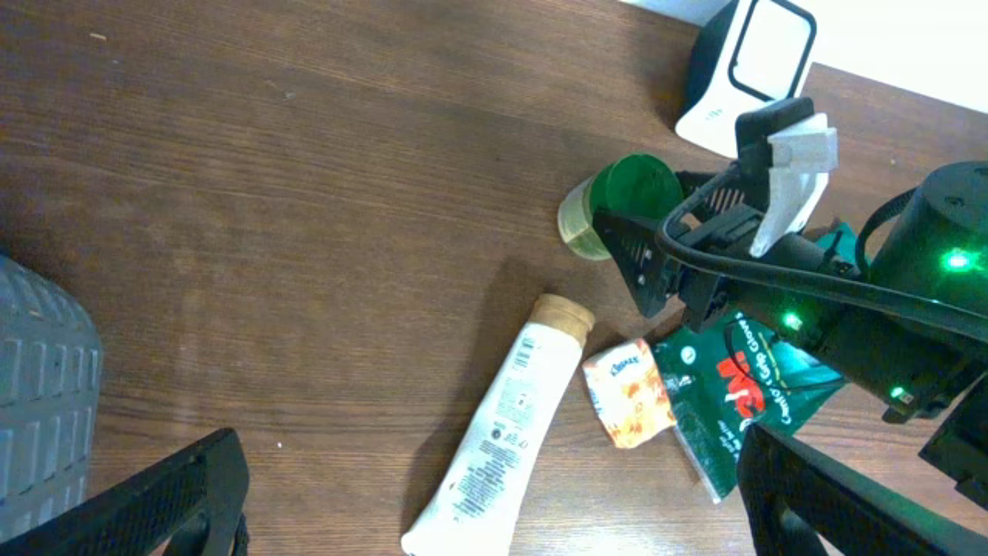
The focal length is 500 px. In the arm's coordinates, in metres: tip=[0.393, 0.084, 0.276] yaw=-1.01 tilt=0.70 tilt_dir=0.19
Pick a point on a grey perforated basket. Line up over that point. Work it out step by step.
Grey perforated basket: at (50, 340)
Spot straight below the gripper: (377, 396)
Error right in the picture ≈ -0.154 m
Error up in the picture ≈ 0.028 m
Picture right, in the arm's axes = (cos(yaw), sin(yaw)) = (cos(-1.01), sin(-1.01)) = (0.532, -0.847)
Picture up, in the arm's axes = (-sin(yaw), cos(yaw)) = (0.847, 0.532)
Move = error right * picture right + error up * picture up = -0.154 * (0.532, -0.847) + 0.028 * (0.847, 0.532) = (-0.058, 0.145) m
New position = tip + move = (0.393, 0.084) + (-0.058, 0.145) = (0.335, 0.229) m
Length of the move = sqrt((-0.058)^2 + 0.145^2) = 0.156 m
Lined up already (within 0.02 m)? 0.156 >= 0.02, so no
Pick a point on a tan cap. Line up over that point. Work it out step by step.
Tan cap: at (558, 314)
Spot straight below the gripper: (377, 396)
Error right in the picture ≈ 0.125 m
Error up in the picture ≈ 0.060 m
Picture right, in the arm's axes = (cos(yaw), sin(yaw)) = (cos(-1.01), sin(-1.01)) = (0.532, -0.847)
Picture up, in the arm's axes = (-sin(yaw), cos(yaw)) = (0.847, 0.532)
Move = error right * picture right + error up * picture up = 0.125 * (0.532, -0.847) + 0.060 * (0.847, 0.532) = (0.117, -0.074) m
New position = tip + move = (0.393, 0.084) + (0.117, -0.074) = (0.510, 0.010) m
Length of the move = sqrt(0.117^2 + (-0.074)^2) = 0.138 m
Lined up already (within 0.02 m)? 0.138 >= 0.02, so no
